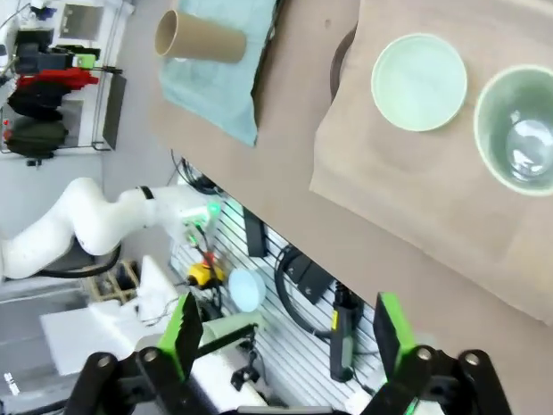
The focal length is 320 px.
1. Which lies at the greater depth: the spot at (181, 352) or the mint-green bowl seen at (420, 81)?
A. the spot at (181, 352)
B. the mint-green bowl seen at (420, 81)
B
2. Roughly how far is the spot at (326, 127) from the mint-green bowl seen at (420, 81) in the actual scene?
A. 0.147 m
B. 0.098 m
A
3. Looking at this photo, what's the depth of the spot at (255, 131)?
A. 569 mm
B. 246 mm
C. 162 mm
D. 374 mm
A
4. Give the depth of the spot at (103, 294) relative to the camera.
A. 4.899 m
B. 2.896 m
B
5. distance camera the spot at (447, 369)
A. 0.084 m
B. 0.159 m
A
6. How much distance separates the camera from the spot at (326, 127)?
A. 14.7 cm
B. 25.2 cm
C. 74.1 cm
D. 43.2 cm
D
